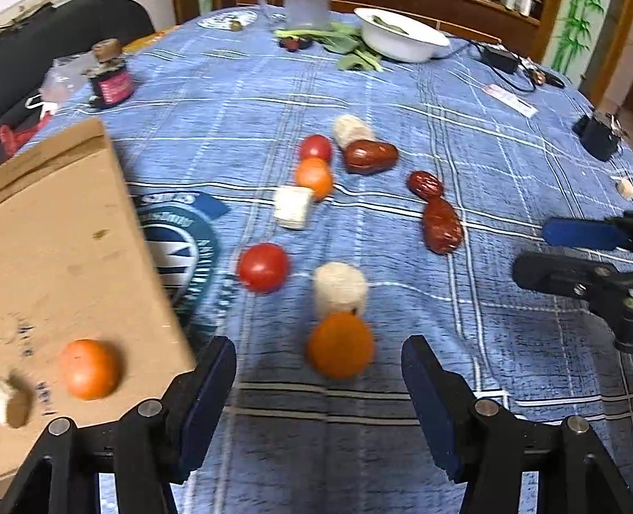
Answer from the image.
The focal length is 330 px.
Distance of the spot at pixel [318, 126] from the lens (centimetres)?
31.4 centimetres
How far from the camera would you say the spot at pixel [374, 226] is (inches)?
9.5 inches
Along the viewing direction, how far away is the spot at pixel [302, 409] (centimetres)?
16.1 centimetres
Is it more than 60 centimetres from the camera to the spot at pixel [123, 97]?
no
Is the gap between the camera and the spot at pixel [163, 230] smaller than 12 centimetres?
no
